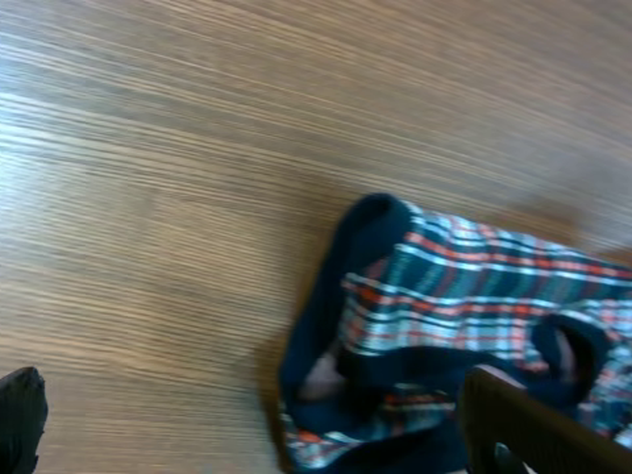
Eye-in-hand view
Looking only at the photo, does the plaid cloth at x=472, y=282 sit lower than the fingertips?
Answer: No
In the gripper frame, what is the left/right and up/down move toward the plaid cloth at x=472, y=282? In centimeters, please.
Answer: Right 12.8 centimeters; down 6.1 centimeters
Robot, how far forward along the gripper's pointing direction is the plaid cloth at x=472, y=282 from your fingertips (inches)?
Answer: 5.6 inches
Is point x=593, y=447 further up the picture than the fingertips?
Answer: No
